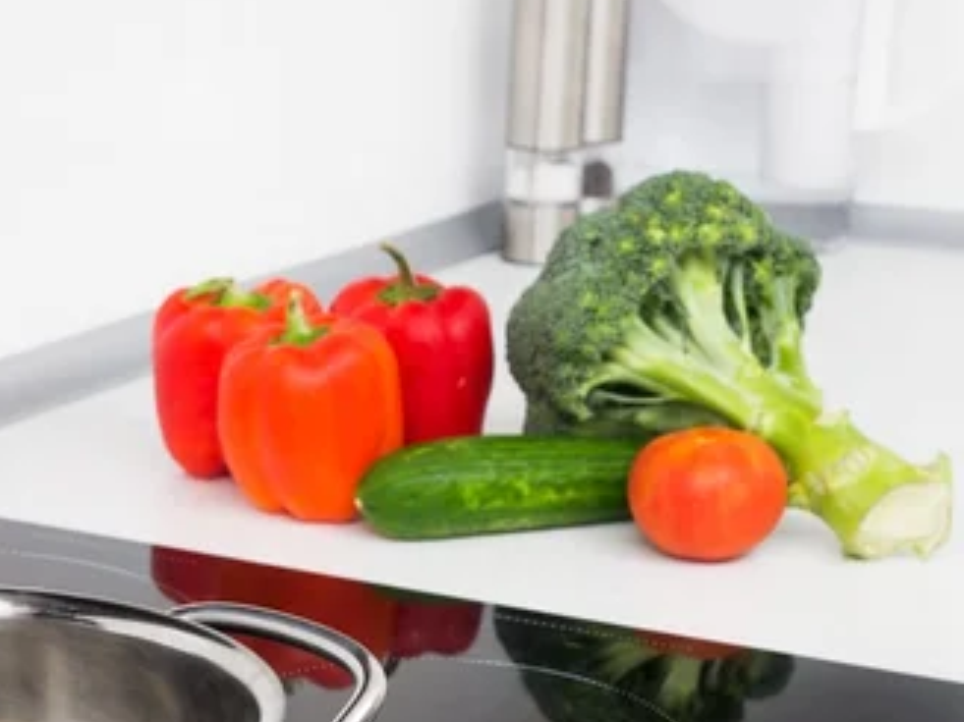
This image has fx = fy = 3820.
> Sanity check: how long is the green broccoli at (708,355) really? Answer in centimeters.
22cm
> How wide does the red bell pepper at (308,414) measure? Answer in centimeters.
8cm
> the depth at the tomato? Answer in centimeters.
161cm
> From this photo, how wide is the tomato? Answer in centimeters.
7cm
